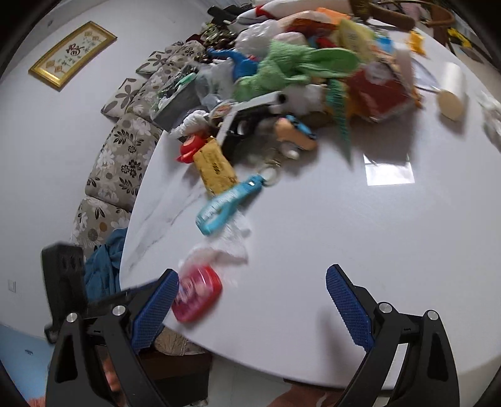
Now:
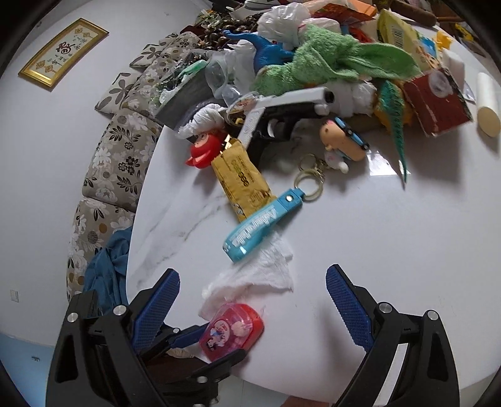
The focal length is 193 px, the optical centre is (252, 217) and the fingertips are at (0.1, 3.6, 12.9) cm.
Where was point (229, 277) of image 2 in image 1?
[200, 248]
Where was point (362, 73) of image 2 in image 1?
[313, 76]
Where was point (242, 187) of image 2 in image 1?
[215, 175]
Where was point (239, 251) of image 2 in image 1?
[207, 224]
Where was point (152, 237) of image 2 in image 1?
[146, 224]
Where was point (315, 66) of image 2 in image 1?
[272, 75]
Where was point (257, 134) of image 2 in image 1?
[230, 133]
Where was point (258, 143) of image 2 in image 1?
[231, 140]
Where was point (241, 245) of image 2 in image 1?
[208, 219]
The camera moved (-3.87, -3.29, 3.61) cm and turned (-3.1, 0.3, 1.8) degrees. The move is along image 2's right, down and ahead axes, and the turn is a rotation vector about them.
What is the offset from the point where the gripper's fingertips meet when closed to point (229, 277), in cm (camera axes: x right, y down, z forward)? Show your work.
Match in image 1: (200, 248)
Lens distortion: small
Without the rotation = (200, 248) rotated by (3.1, -0.3, -1.8) degrees = (200, 239)
Parallax in y = 239 - 277 = -38 px
Pixels from centre = 239 - 217 = 22 px
Depth = (focal length · move down - pixels from centre · move ahead) / parallax = (193 · (-3.29) - 22 · 3.61) / (-38) = (-634.97 - 79.42) / (-38) = -714.39 / (-38) = 18.8 cm
Right of the camera ≈ -2.3 cm
Down from the camera ≈ 6.0 cm
Offset = (right, down, depth) - fingertips = (-2.3, 6.0, 18.8) - (0.1, 3.6, 12.9) = (-2.4, 2.4, 5.9) cm
Between the fingers? no
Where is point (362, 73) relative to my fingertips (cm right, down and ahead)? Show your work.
Match in image 1: (313, 76)
Lens distortion: too large to triangulate
Depth by eye ≈ 11.0 cm
Right of the camera ≈ 9.4 cm
Down from the camera ≈ -12.3 cm
Offset = (right, down, depth) - fingertips = (9.4, -12.3, 11.0) - (0.1, 3.6, 12.9) = (9.3, -15.9, -1.9) cm
Between the fingers? no
